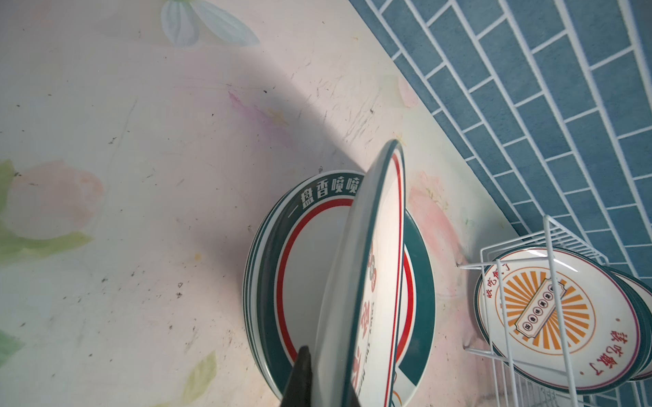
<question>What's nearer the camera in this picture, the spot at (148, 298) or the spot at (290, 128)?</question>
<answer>the spot at (148, 298)</answer>
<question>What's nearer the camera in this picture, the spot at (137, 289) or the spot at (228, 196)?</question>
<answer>the spot at (137, 289)</answer>
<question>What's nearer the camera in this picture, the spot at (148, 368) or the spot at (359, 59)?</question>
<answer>the spot at (148, 368)</answer>
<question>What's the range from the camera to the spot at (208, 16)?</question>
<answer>22.5 centimetres</answer>
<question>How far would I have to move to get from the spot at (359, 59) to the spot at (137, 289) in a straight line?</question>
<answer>36.2 centimetres</answer>
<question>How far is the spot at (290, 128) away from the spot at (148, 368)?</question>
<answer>21.7 centimetres</answer>
